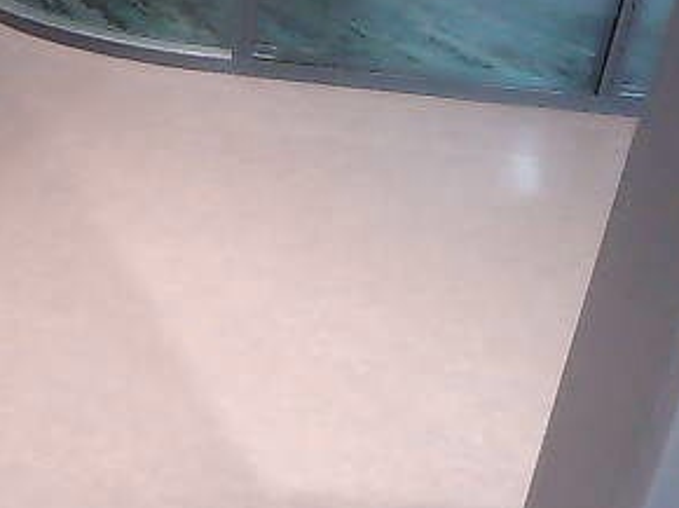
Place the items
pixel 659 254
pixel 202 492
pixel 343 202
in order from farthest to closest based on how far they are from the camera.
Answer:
pixel 343 202, pixel 202 492, pixel 659 254

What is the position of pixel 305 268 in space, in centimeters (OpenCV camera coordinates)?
(-6.3, 2.6, 196.7)

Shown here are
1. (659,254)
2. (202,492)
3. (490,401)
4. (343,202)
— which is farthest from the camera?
(343,202)

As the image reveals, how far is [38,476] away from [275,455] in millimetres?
329

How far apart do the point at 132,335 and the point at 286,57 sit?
1.35 meters

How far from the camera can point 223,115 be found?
8.240 feet

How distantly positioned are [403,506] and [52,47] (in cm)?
173.6

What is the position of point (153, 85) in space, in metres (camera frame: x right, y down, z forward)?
(-0.464, -0.422, 2.608)

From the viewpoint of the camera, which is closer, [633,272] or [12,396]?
[633,272]

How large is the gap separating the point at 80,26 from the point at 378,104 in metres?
0.85

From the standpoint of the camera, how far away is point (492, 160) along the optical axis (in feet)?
8.25

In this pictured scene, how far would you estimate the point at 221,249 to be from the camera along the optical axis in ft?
6.48

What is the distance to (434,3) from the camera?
279.8cm

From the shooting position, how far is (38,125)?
7.569ft

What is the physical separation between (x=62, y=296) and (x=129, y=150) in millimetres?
595

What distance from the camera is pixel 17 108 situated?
2364 millimetres

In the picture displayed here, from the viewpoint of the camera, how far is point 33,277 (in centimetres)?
178.9

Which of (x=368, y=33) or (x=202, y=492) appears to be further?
(x=368, y=33)

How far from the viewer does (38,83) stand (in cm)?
251.6

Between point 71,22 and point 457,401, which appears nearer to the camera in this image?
point 457,401

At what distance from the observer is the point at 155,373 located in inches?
63.90

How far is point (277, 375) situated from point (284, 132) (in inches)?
37.18

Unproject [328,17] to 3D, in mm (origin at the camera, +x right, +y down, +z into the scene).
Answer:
(-28, -630, 2810)
